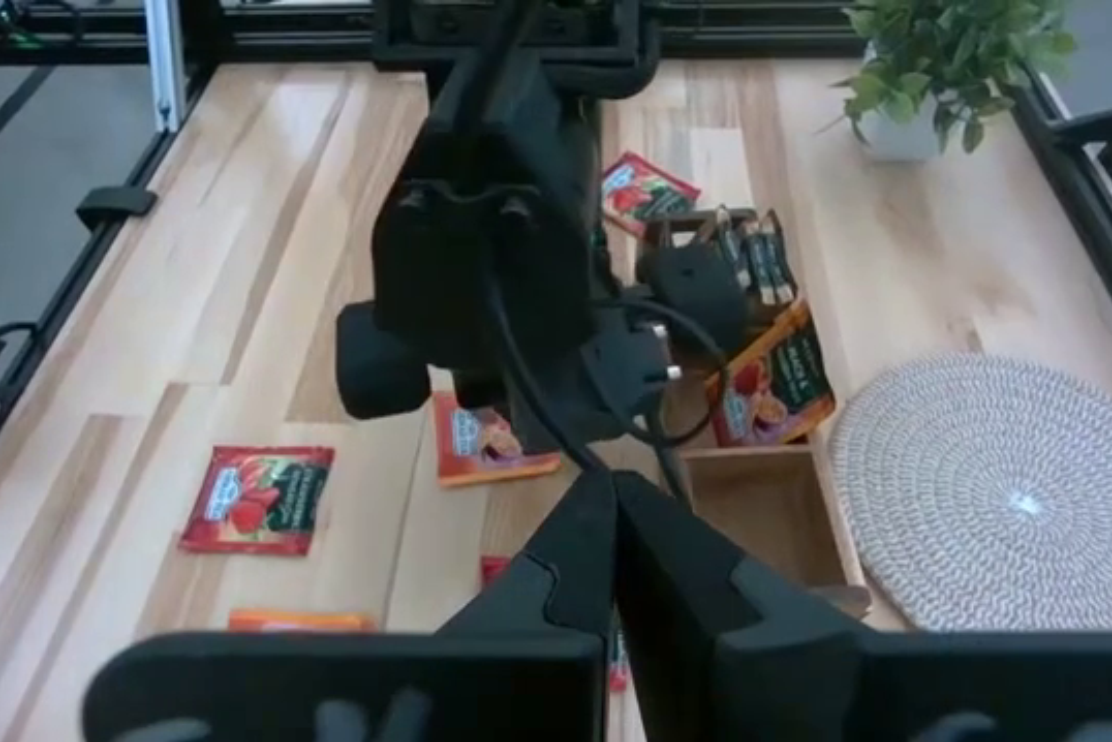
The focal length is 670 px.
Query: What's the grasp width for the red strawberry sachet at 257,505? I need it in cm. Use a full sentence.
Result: Side to side, the width of the red strawberry sachet at 257,505 is about 7.1 cm.
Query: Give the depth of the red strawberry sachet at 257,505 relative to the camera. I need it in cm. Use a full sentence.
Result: The depth of the red strawberry sachet at 257,505 is 38.2 cm.
